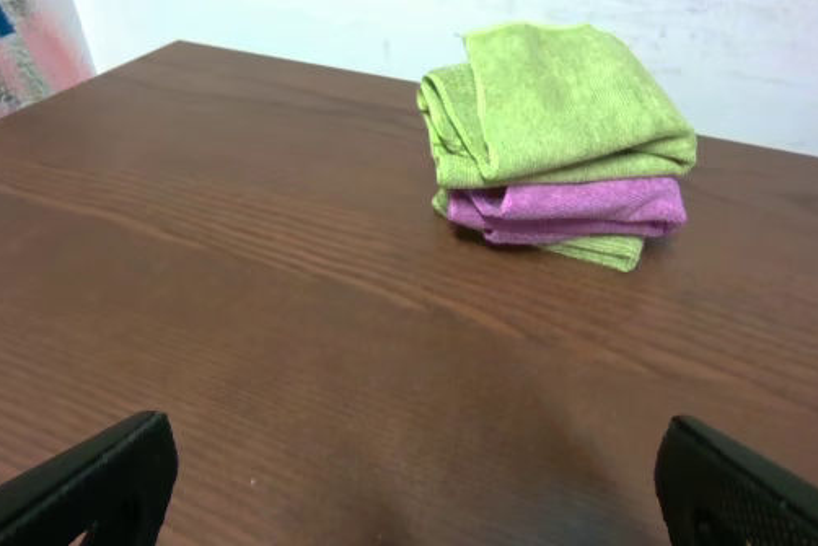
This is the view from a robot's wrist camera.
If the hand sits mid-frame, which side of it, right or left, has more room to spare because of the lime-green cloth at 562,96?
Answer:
Left
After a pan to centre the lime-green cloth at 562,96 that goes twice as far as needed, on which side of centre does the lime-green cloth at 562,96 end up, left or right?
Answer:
Left
